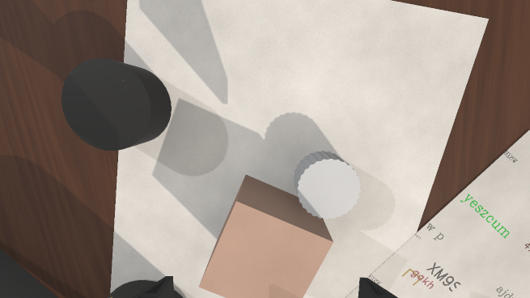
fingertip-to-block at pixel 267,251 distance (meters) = 0.035
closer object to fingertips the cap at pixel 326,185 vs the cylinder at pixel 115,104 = cap
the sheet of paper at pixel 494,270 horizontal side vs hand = right
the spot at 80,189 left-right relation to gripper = left
